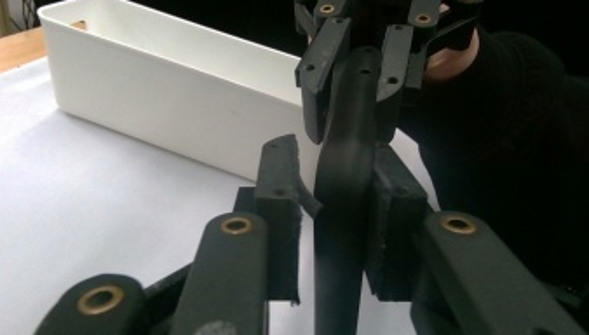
**hey which is further back, the point at <108, 102> or the black phone case at <345, 170>
(A) the point at <108, 102>
(B) the black phone case at <345, 170>**
(A)

**Guess how far the point at <460, 178> is from the lens.
(A) 12.8cm
(B) 28.7cm
(C) 43.0cm
(D) 19.2cm**
(B)

**what depth is the point at <513, 150> at
(A) 77.0cm
(B) 44.6cm
(C) 25.8cm**
(C)

**Find the distance between the point at <507, 128> and the camera.
(A) 57.6cm
(B) 38.1cm
(C) 25.2cm**
(C)

**Compute the depth of the point at <79, 56> in camera coordinates.
(A) 50.5cm
(B) 82.2cm
(C) 19.1cm
(D) 31.0cm**
(D)

